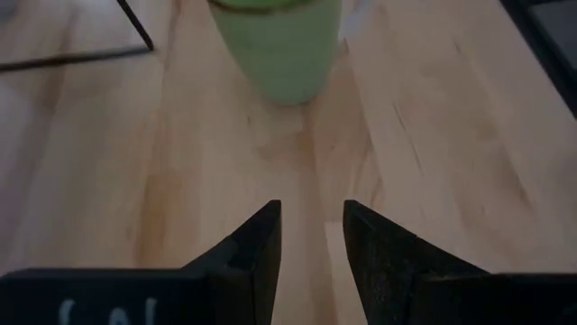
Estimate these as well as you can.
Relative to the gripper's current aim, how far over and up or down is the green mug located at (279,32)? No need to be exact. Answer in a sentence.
Move the gripper 2 cm to the left and 7 cm up.

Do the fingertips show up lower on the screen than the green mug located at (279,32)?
Yes.

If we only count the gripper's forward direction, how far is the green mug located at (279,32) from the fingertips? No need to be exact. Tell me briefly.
About 9 cm.

